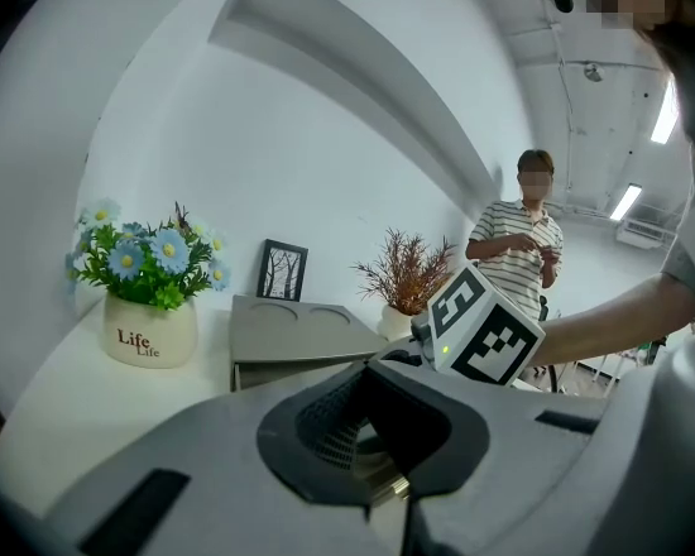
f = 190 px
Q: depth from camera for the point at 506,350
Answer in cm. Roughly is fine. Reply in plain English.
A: Along the camera's viewing axis, the point at 506,350 is 10 centimetres out.
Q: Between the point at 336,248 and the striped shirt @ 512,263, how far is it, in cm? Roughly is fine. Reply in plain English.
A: The straight-line distance between the striped shirt @ 512,263 and the point at 336,248 is 81 centimetres.
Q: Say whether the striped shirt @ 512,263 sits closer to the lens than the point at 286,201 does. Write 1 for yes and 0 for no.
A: 0
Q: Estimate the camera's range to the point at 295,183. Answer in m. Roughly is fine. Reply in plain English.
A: The point at 295,183 appears at a camera distance of 0.45 metres.
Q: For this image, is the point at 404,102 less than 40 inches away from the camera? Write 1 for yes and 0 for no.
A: 1
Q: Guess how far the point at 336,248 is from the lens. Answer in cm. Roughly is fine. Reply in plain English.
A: The point at 336,248 sits 57 centimetres from the camera.
